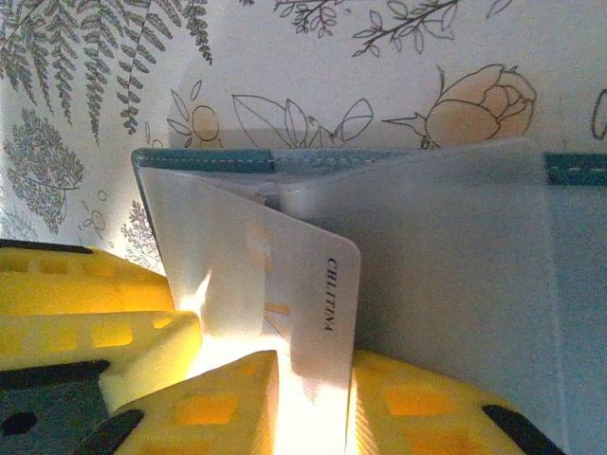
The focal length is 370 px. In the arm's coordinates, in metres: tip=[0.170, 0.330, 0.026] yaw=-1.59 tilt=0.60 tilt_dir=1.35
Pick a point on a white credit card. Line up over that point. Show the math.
White credit card: pixel (309, 284)
Where the gripper would land: (310, 368)
Error right in the image ≈ 0.003 m
Error up in the image ≈ 0.025 m
Image right, in the arm's axes = (cos(yaw), sin(yaw)) = (cos(-1.59), sin(-1.59)) = (-0.019, -1.000)
Image up, in the arm's axes = (-sin(yaw), cos(yaw)) = (1.000, -0.019)
Move = error right * image right + error up * image up = 0.003 * (-0.019, -1.000) + 0.025 * (1.000, -0.019) = (0.025, -0.003) m
Goal = tip + move = (0.170, 0.330) + (0.025, -0.003) = (0.195, 0.327) m
Length of the move = sqrt(0.025^2 + (-0.003)^2) = 0.025 m
Lined up before the move (within 0.02 m)? 0.025 >= 0.02, so no
